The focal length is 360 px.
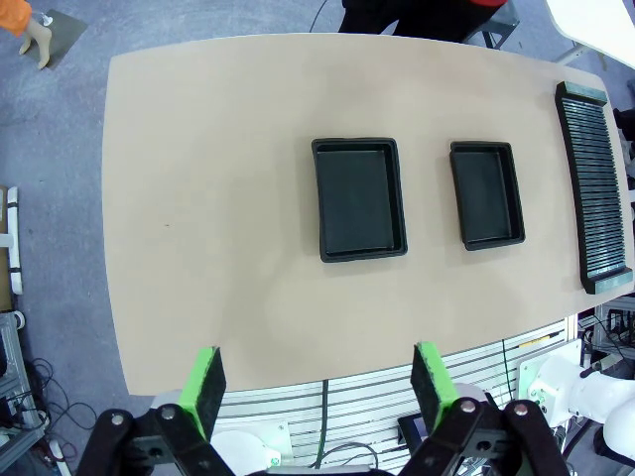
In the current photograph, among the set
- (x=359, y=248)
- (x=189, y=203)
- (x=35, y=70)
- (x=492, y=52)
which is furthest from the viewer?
(x=35, y=70)

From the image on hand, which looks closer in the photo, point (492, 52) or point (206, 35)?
point (492, 52)

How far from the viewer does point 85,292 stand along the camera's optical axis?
1.30 m

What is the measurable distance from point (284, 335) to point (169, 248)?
0.23m

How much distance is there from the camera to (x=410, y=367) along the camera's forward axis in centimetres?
72.3

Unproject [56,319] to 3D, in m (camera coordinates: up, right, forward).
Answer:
(-0.347, -1.174, 1.273)

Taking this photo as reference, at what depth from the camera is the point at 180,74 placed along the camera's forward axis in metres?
0.53

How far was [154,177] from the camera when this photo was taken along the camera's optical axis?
0.52m

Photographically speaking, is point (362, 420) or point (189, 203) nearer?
point (189, 203)

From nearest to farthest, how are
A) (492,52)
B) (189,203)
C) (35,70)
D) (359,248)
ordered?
(189,203) → (359,248) → (492,52) → (35,70)

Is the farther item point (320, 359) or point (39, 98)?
point (39, 98)

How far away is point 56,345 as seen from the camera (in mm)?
1270

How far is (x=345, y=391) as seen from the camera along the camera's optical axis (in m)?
0.70

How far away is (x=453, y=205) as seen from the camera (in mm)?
599

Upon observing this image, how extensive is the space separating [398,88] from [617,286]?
0.66 meters

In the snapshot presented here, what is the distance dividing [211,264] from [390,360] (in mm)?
334

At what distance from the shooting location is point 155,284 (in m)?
0.52

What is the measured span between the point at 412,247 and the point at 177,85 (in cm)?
48.1

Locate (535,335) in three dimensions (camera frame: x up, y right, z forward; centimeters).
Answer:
(-23.7, 55.3, 77.1)

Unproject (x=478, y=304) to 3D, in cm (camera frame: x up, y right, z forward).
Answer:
(-11.4, 29.4, 60.3)

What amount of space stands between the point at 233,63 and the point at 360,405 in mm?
711

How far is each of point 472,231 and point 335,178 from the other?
26.6 cm

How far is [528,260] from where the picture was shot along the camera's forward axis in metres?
0.62
